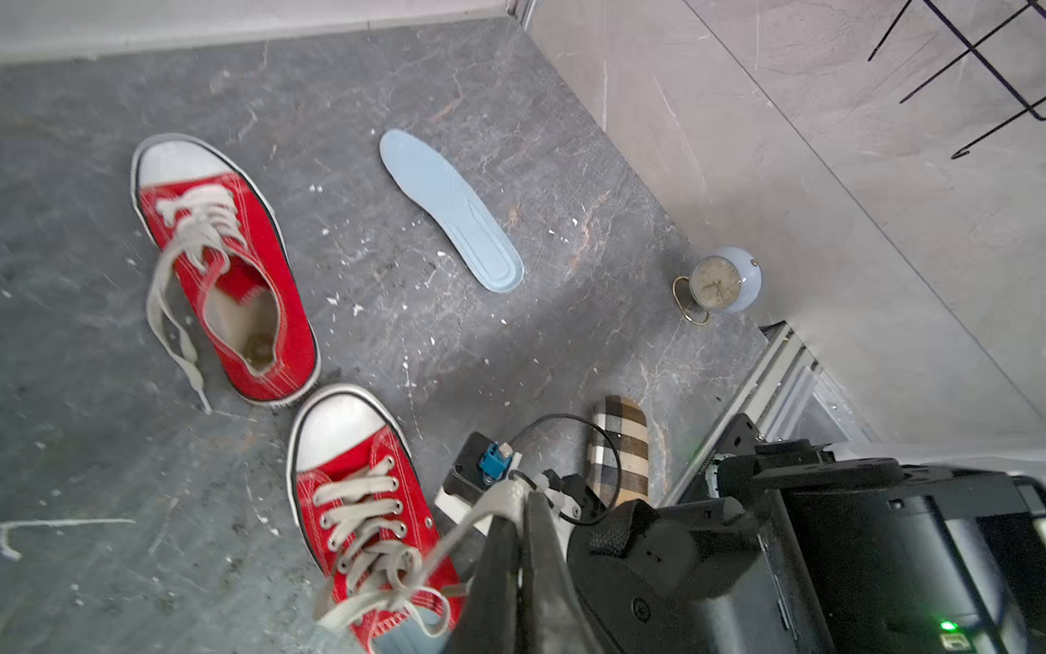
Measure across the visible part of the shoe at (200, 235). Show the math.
Real size ≈ 23.8 cm
Edges: (167, 134), (255, 403)
Size in the image = √((255 − 167)² + (403 − 134)²) = 283 px
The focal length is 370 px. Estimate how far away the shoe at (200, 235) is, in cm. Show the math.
Depth = focal length × real size / size in the image = 370 × 23.8 / 283 = 31.1 cm
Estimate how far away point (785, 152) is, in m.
0.522
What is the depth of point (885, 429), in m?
0.583
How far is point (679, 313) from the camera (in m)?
0.539
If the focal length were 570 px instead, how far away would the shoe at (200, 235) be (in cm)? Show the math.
Depth = focal length × real size / size in the image = 570 × 23.8 / 283 = 47.9 cm
